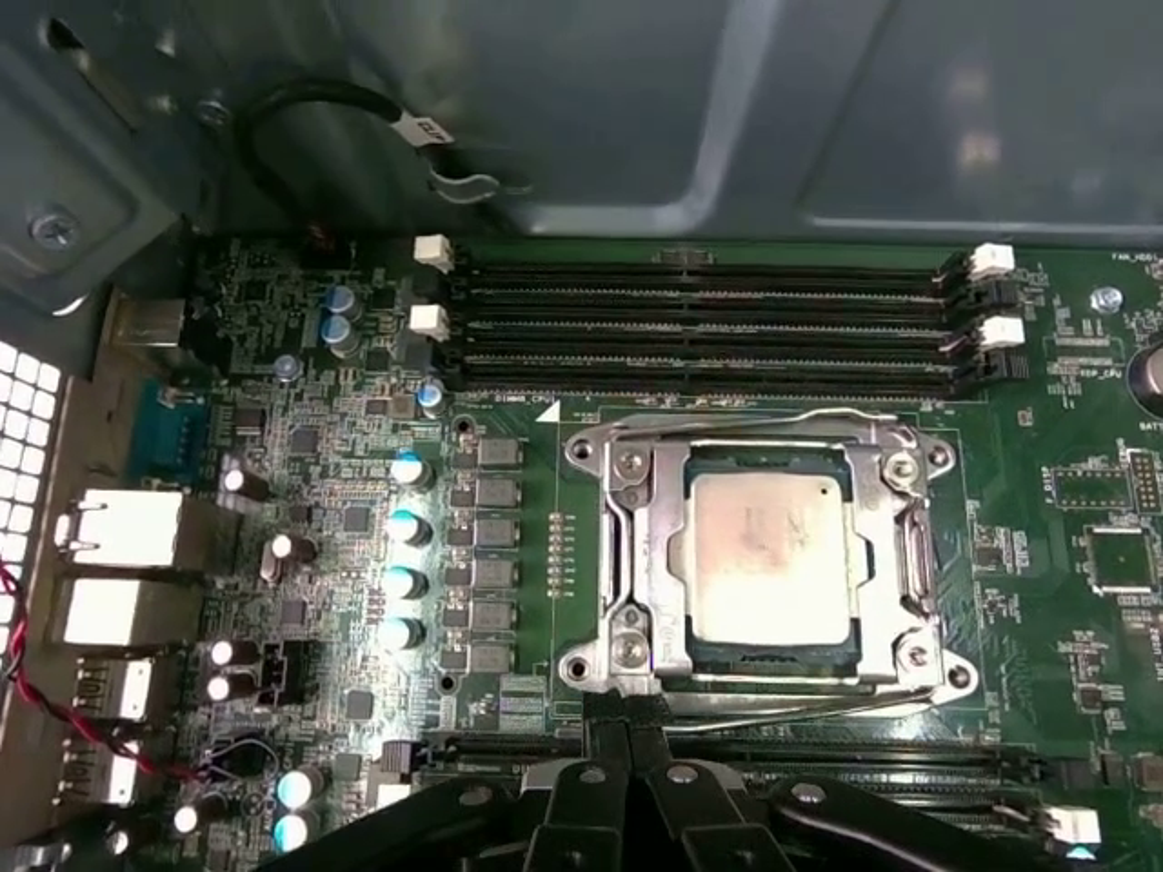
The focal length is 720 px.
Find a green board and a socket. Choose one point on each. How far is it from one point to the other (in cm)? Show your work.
Green board: pixel (1073, 456), depth ~ 19.0 cm
Socket: pixel (773, 554), depth ~ 17.7 cm
Difference across the image ~ 8.7 cm
Depth difference = 19.0 - 17.7 = 1.3 cm
Total distance = sqrt(difference across the image**2 + depth difference**2) = sqrt(8.7**2 + 1.3**2) = 8.8 cm
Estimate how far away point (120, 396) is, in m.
0.176
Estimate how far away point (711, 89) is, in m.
0.156
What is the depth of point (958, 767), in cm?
16.8
